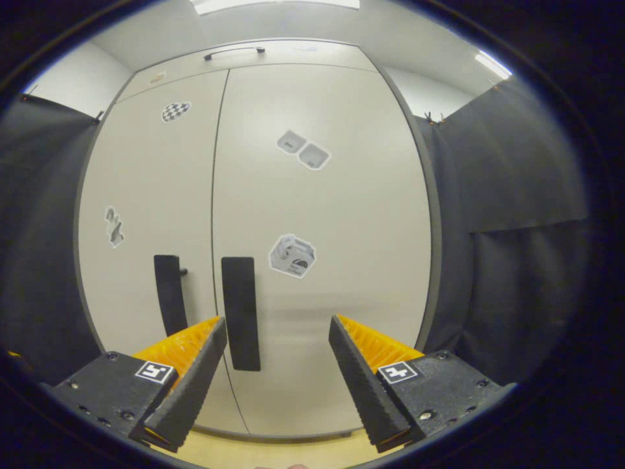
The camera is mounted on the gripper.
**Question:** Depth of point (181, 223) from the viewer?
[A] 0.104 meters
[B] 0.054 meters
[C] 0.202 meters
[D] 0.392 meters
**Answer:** [C] 0.202 meters

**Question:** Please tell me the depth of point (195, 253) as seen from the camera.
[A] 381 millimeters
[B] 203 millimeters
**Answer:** [B] 203 millimeters

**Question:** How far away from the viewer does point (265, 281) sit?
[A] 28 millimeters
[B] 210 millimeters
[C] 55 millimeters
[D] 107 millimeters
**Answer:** [B] 210 millimeters

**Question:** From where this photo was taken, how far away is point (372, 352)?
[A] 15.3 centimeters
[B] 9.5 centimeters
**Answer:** [B] 9.5 centimeters

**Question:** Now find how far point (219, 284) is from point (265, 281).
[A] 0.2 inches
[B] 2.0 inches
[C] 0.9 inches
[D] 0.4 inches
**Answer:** [B] 2.0 inches

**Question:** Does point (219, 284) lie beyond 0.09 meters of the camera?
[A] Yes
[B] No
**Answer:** [A] Yes

